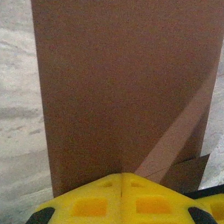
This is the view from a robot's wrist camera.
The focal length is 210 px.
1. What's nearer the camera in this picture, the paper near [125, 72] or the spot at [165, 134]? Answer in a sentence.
Between the paper near [125, 72] and the spot at [165, 134], the one that comes first in depth is the paper near [125, 72].
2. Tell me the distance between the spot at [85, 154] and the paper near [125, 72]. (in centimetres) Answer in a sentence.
Between the spot at [85, 154] and the paper near [125, 72], the distance is 3.3 cm.
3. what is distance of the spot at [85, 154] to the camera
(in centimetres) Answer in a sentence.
The camera is separated from the spot at [85, 154] by 7.7 cm.
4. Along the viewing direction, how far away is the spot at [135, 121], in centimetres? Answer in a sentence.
From the viewpoint of this photo, the spot at [135, 121] is 9.0 cm away.
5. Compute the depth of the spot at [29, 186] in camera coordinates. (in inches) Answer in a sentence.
The camera sees the spot at [29, 186] at a depth of 2.6 in.
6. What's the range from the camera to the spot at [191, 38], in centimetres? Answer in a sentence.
The distance from the camera to the spot at [191, 38] is 9.9 cm.
